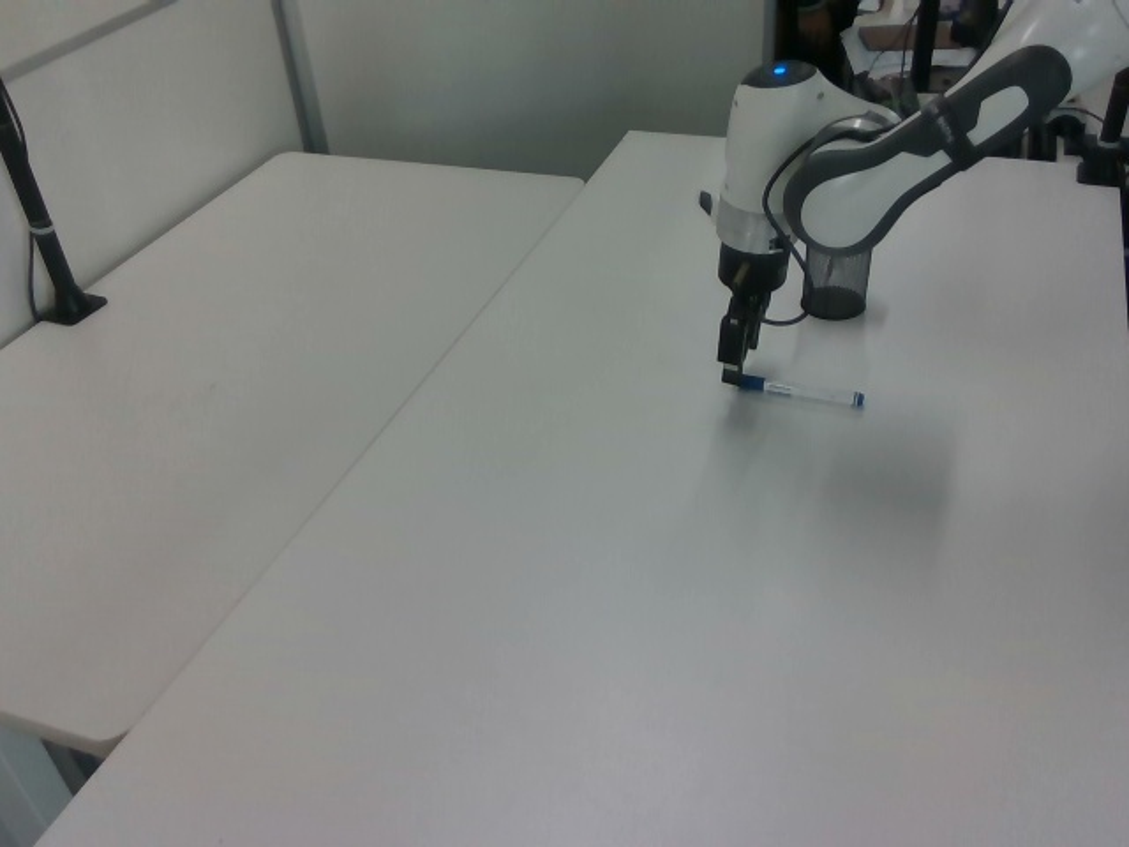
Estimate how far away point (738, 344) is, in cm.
115.0
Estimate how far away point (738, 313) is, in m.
1.152
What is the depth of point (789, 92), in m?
0.999
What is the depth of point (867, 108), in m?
1.019
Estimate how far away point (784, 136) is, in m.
1.021
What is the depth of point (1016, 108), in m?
0.878
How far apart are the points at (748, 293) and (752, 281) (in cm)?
1.5
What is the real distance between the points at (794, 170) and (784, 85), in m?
0.086
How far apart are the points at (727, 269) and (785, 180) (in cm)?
12.1
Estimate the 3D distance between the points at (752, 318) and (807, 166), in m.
0.236
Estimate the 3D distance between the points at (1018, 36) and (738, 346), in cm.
40.7
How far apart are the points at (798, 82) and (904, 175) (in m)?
0.147
